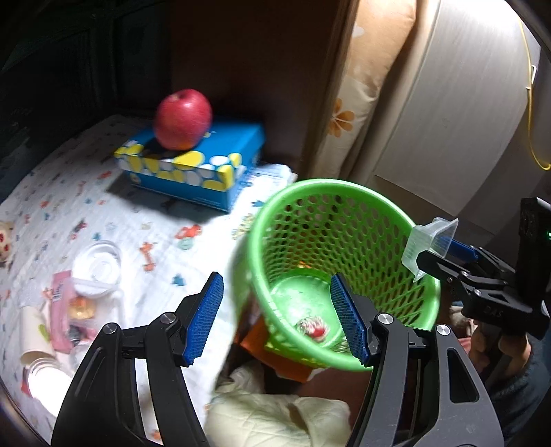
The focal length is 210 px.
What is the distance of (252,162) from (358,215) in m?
0.205

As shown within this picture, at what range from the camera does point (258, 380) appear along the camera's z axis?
0.502 meters

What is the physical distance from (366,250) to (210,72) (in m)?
0.436

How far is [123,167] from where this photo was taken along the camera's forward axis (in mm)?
284

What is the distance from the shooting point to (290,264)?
43.5cm

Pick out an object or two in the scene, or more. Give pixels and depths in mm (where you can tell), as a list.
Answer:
- clear lid (98, 265)
- red apple (183, 119): 228 mm
- blue tissue box (193, 165): 251 mm
- green mesh wastebasket (348, 273)

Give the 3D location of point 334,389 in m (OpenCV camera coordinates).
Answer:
(0.227, 0.662, 0.621)

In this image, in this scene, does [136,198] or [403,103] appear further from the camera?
[403,103]

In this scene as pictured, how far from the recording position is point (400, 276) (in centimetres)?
30.3

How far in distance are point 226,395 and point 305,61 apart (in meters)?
0.567

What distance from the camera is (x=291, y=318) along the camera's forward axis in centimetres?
40.2

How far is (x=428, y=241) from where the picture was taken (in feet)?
0.487

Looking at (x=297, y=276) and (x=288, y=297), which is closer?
(x=288, y=297)

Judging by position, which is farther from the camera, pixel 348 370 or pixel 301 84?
pixel 301 84

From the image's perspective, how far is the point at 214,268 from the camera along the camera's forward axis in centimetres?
25.5

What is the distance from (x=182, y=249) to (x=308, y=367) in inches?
15.54

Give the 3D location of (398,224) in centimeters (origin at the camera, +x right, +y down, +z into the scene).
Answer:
(19.6, 0.3, 30.3)

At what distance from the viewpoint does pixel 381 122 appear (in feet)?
1.891
